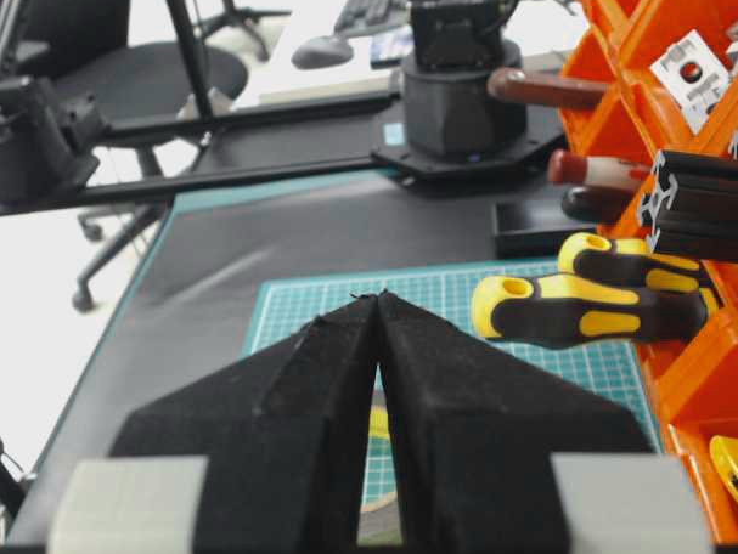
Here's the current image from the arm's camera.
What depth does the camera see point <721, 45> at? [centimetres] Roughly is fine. 30 centimetres.
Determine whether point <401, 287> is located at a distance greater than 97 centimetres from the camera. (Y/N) N.
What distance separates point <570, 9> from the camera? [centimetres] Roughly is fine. 101 centimetres.
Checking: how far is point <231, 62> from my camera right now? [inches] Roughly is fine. 63 inches.
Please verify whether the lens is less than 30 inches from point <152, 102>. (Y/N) N.
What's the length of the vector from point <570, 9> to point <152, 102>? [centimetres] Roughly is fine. 88 centimetres.
